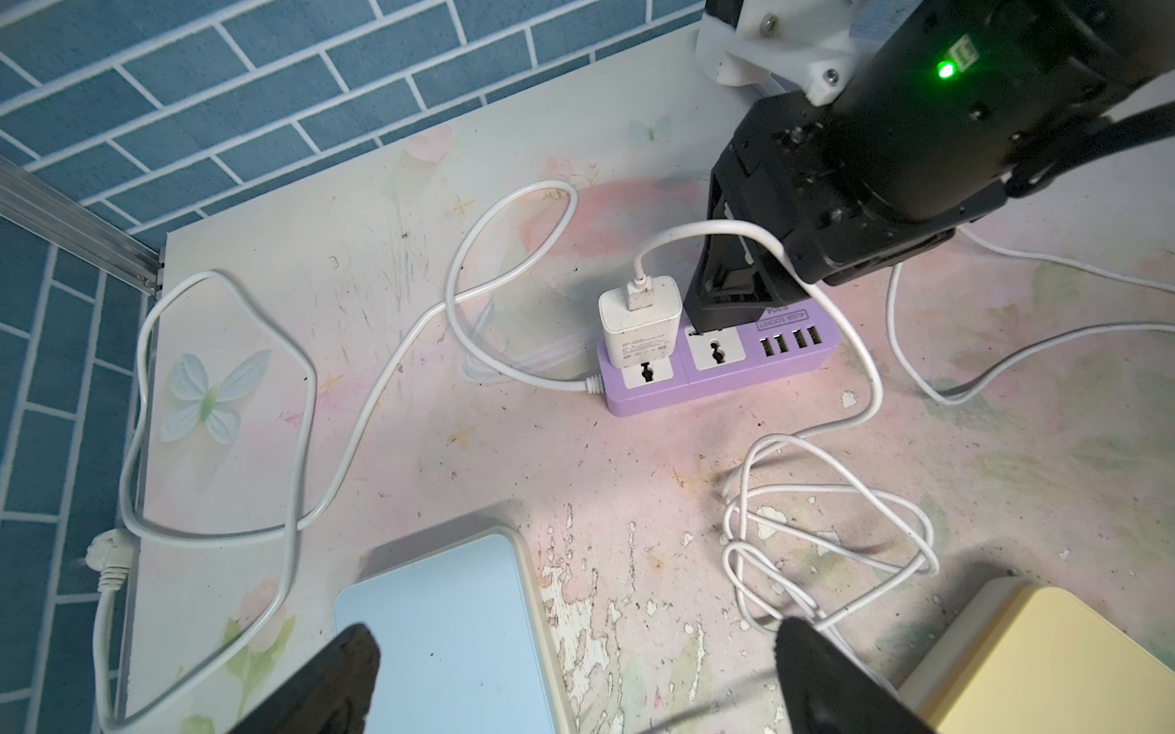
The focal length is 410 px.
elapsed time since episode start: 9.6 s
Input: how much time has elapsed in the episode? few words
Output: 9.6 s
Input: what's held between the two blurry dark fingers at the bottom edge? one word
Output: Nothing
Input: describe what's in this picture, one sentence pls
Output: A black robot arm reaches down to a purple power strip with a white charger plugged in, on a worn floral surface with white cables and blue brick-patterned walls behind.
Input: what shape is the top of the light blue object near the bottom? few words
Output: Rectangle with rounded corners
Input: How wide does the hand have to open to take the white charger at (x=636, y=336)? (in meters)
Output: 0.043 m
